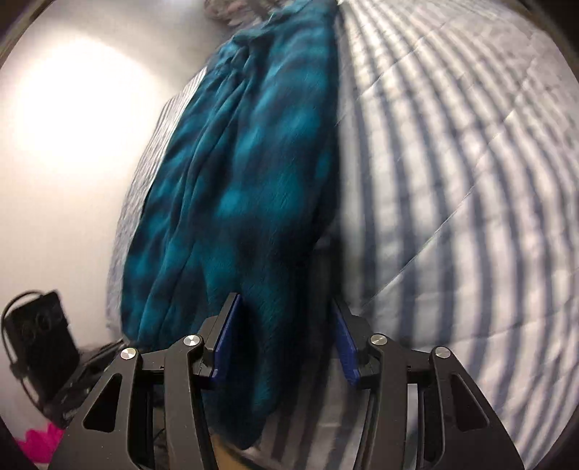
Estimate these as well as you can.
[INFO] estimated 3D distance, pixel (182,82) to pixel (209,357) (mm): 953
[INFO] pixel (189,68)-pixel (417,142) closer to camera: pixel (417,142)
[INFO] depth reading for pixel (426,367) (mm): 62
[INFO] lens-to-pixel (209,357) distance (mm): 70
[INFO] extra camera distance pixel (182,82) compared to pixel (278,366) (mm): 542
